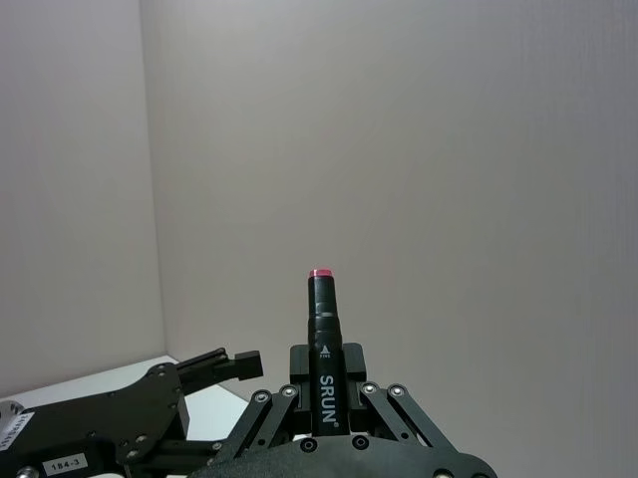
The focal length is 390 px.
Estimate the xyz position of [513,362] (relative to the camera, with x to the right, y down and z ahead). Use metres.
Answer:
(0.155, 0.097, 0.307)

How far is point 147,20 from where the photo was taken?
79.4 cm

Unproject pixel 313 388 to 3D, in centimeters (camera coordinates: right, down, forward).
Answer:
(-0.1, 5.1, 13.4)

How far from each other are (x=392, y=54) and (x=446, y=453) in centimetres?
35.5

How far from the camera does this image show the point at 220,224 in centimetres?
64.9

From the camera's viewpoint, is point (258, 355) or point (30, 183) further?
point (30, 183)

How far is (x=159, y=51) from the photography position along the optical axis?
765mm

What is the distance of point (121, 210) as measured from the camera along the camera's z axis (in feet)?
2.616

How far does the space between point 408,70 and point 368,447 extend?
1.106 feet

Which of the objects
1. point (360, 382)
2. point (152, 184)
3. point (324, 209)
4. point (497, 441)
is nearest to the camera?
point (360, 382)

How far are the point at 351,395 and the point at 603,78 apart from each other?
25.5 centimetres

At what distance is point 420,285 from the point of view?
1.201 feet

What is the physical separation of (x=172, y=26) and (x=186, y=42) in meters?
0.068

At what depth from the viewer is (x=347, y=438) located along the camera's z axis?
96 mm

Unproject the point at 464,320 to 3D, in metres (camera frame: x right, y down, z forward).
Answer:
(0.126, 0.069, 0.336)

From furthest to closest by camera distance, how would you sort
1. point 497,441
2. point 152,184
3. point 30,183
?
point 152,184 → point 30,183 → point 497,441

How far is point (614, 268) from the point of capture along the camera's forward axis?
0.250 meters

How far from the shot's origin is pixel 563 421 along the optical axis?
11.15 inches

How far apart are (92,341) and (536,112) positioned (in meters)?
0.844

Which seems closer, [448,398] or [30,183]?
[448,398]

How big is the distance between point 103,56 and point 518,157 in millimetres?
784

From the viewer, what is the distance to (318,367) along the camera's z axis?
0.456 ft

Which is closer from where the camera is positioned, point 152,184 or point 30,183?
point 30,183
